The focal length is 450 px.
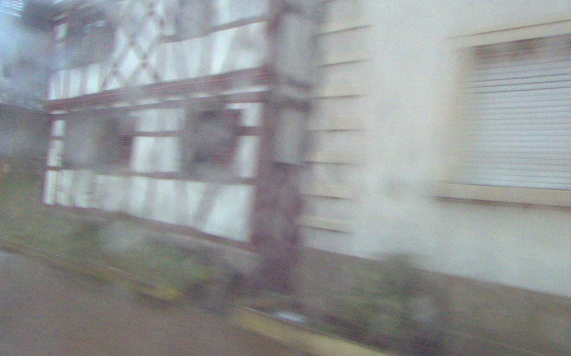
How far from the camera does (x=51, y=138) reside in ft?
39.2

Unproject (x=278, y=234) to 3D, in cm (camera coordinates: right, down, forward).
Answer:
(-9, 76, 627)

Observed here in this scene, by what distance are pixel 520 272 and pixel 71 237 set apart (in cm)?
720

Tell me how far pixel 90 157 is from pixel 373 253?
737 centimetres

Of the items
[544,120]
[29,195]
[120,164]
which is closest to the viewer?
[544,120]

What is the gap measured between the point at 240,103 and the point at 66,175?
19.3 ft

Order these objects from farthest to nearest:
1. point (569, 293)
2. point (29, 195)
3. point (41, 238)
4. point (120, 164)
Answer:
point (29, 195), point (120, 164), point (41, 238), point (569, 293)

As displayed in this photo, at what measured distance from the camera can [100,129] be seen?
32.8 feet

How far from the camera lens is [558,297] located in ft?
11.2

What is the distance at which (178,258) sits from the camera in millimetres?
6848

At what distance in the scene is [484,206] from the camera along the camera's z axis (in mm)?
3961

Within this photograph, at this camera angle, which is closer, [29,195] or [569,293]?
[569,293]

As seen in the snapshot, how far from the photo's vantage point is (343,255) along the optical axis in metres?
5.04

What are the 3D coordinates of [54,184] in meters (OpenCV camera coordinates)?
(-5.38, 0.18, 11.45)

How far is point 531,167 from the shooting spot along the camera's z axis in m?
3.87

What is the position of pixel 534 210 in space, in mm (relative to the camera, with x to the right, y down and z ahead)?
(2123, 260, 3650)

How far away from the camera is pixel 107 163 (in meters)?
9.81

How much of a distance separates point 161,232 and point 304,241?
9.40ft

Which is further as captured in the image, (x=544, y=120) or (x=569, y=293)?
(x=544, y=120)

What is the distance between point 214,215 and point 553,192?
15.8 ft

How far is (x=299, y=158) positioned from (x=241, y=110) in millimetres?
1092

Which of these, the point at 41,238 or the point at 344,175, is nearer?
the point at 344,175

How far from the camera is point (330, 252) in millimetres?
5104
